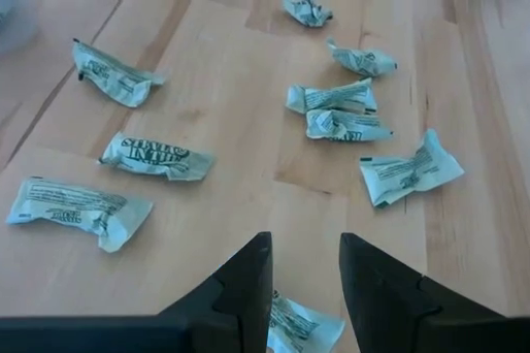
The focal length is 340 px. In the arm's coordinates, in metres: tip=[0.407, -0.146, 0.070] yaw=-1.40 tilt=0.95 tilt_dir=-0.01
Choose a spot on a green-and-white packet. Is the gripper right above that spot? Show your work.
Green-and-white packet: pixel (126, 83)
Where the gripper would land: (271, 293)
Offset right in the picture ≈ -0.087 m
Offset up in the picture ≈ 0.110 m
Picture right, in the arm's axes = (cos(yaw), sin(yaw)) = (cos(-1.40), sin(-1.40)) = (0.170, -0.985)
Picture up, in the arm's axes = (-sin(yaw), cos(yaw)) = (0.985, 0.170)
Move = offset right × picture right + offset up × picture up = -0.087 × (0.170, -0.985) + 0.110 × (0.985, 0.170) = (0.094, 0.104) m
Target = tip + move = (0.407, -0.146) + (0.094, 0.104) = (0.501, -0.042) m
Distance to move = √(0.094² + 0.104²) = 0.140 m
Lined up (within 0.02 m)? 0.140 ≥ 0.02, so no
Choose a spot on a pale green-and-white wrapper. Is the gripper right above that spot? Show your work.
Pale green-and-white wrapper: pixel (107, 215)
Where the gripper would land: (271, 293)
Offset right in the picture ≈ -0.077 m
Offset up in the picture ≈ 0.029 m
Picture right, in the arm's axes = (cos(yaw), sin(yaw)) = (cos(-1.40), sin(-1.40)) = (0.170, -0.985)
Picture up, in the arm's axes = (-sin(yaw), cos(yaw)) = (0.985, 0.170)
Move = offset right × picture right + offset up × picture up = -0.077 × (0.170, -0.985) + 0.029 × (0.985, 0.170) = (0.015, 0.081) m
Target = tip + move = (0.407, -0.146) + (0.015, 0.081) = (0.422, -0.065) m
Distance to move = √(0.015² + 0.081²) = 0.082 m
Lined up (within 0.02 m)? 0.082 ≥ 0.02, so no
